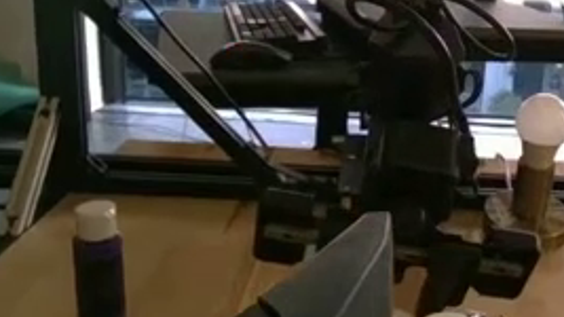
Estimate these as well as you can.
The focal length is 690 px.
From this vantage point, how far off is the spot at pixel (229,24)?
About 4.6 feet.
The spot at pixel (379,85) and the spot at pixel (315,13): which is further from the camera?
The spot at pixel (315,13).
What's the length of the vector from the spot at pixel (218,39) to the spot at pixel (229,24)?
About 0.3 feet.
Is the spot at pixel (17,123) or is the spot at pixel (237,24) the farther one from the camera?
The spot at pixel (17,123).
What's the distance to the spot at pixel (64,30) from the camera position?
About 2.5 feet.
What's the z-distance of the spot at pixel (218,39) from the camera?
About 4.3 feet.
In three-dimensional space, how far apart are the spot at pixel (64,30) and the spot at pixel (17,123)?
About 10.1 feet.
